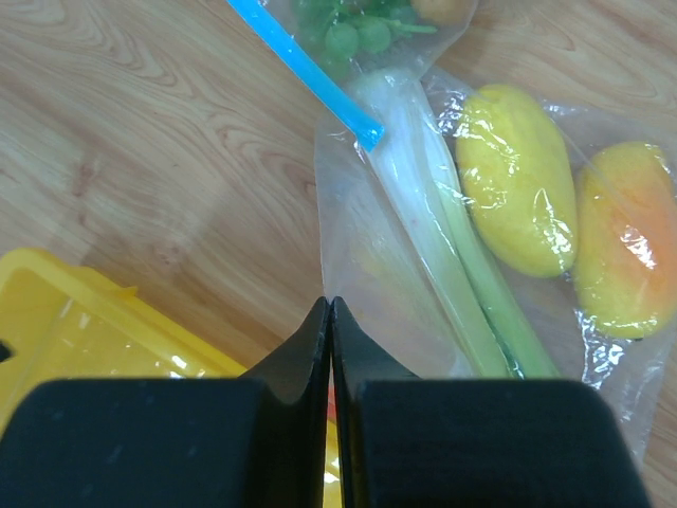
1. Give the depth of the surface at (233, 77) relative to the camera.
Roughly 297 mm.
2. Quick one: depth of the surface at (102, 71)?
Roughly 306 mm.
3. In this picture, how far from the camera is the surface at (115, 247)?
Roughly 309 mm.
